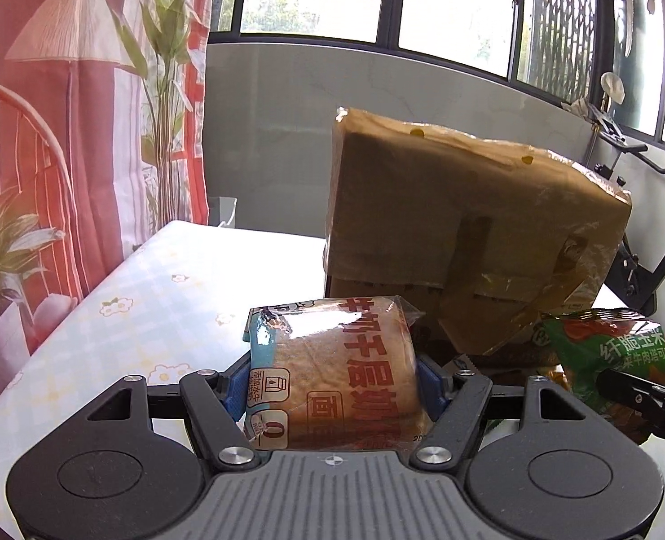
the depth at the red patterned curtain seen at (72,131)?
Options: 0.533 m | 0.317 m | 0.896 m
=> 0.317 m
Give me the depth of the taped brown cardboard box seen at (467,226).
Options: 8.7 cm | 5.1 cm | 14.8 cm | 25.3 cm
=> 25.3 cm
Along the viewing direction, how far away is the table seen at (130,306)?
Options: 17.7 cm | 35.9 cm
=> 35.9 cm
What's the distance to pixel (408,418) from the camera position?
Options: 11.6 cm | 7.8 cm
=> 11.6 cm
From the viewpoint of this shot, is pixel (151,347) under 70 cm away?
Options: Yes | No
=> Yes
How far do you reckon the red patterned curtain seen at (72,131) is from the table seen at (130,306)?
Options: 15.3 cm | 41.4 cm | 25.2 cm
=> 25.2 cm
